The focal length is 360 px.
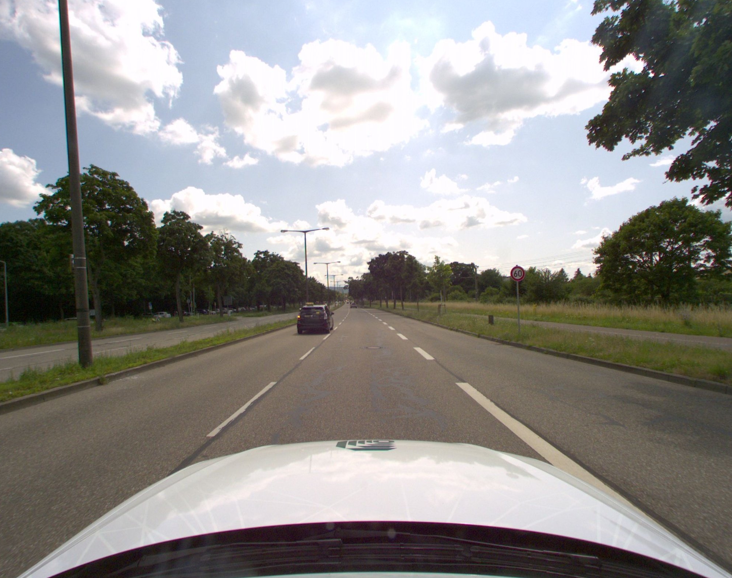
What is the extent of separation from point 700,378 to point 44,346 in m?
26.8

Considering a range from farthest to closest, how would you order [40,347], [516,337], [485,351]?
[40,347] > [516,337] > [485,351]

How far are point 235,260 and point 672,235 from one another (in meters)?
49.1

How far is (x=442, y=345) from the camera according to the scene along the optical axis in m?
13.7

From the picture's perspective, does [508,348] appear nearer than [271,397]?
No

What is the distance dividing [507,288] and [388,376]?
48517mm

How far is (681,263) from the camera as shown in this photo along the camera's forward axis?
33.6 metres

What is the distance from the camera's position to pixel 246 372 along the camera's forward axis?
8.21 metres

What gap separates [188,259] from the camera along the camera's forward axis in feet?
118

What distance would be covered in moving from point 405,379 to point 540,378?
280 centimetres

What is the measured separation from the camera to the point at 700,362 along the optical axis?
7.59 meters

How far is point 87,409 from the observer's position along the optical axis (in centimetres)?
538

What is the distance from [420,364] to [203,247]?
32937mm

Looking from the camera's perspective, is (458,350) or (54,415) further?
(458,350)

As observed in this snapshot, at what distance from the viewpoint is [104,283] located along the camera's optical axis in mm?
27552

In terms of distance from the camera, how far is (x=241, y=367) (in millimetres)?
8891

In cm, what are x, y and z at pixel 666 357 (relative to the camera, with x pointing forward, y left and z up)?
(830, -695, -157)

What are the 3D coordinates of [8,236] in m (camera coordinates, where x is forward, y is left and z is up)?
(42.48, 43.04, 6.13)

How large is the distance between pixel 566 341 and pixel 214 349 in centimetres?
1181

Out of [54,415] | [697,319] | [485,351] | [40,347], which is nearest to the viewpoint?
[54,415]

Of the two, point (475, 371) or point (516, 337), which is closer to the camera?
point (475, 371)

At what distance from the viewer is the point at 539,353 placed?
37.0 ft

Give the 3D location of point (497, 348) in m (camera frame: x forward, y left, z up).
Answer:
(12.46, -4.61, -2.07)
